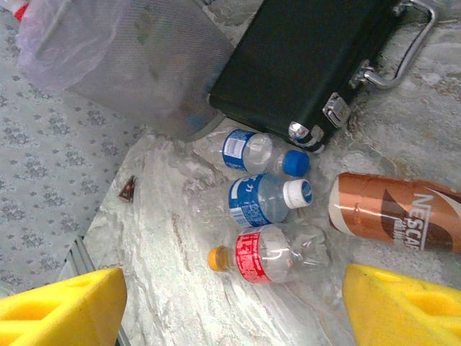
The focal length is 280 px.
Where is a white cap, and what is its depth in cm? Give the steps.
Location: (297, 193)
Opposite edges: (283, 194), (312, 194)
Size in the image = 312 - 283 = 29 px
Real size: about 3.3 cm
Distance from the camera = focal length * real size / size in the image = 280 * 3.3 / 29 = 31.9 cm
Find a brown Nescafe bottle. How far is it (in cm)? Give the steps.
Location: (397, 217)
Opposite edges: (392, 242), (400, 179)
Size in the image = sqrt((400 - 392)^2 + (242 - 179)^2) = 64 px
Real size: about 5.1 cm
Distance from the camera = focal length * real size / size in the image = 280 * 5.1 / 64 = 22.3 cm
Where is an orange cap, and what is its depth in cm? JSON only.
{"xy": [217, 259], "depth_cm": 34.3}
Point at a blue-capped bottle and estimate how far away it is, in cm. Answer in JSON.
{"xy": [255, 151], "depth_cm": 35.4}
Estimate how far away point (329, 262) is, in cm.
25.5
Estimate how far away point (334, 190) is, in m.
0.25
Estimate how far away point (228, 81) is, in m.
0.42
